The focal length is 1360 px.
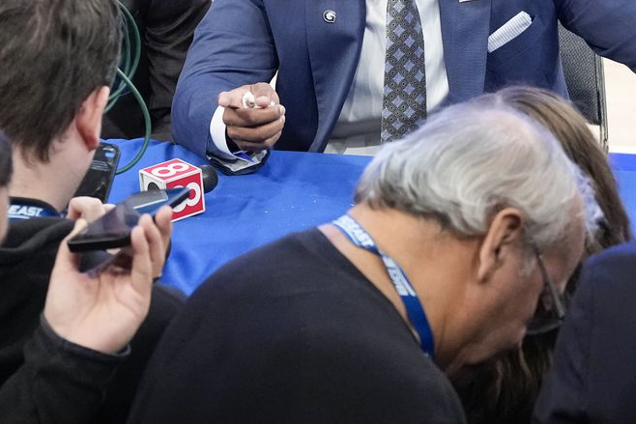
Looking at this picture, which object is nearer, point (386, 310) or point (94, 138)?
point (386, 310)

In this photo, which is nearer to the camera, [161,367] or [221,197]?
[161,367]

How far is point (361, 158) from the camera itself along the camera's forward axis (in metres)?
3.05

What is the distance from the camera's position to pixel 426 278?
164 cm

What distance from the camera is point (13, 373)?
180 cm

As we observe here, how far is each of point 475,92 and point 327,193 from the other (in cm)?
63

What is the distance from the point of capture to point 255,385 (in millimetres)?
1508

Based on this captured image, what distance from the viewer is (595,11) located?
3282 mm

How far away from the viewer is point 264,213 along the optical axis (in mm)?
2760

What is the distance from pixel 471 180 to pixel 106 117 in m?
2.19

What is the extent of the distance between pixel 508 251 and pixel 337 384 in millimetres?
319

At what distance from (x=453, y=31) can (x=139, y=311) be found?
1.73 m

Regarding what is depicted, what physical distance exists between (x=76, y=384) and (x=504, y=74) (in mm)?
1950

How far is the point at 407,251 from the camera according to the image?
64.7 inches

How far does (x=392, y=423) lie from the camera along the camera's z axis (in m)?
1.45

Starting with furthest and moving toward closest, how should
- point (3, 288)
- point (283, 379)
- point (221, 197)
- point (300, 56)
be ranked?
point (300, 56) > point (221, 197) > point (3, 288) > point (283, 379)

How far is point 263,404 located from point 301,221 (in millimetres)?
1247

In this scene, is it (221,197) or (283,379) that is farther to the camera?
(221,197)

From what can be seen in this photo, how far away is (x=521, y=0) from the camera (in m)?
3.31

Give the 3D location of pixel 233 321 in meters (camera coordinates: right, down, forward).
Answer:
(-0.10, 0.12, 1.57)

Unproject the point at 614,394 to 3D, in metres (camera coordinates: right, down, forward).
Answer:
(0.33, 0.20, 1.51)

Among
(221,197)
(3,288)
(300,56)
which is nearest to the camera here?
(3,288)

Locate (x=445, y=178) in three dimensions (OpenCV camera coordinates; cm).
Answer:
(15, -4, 164)
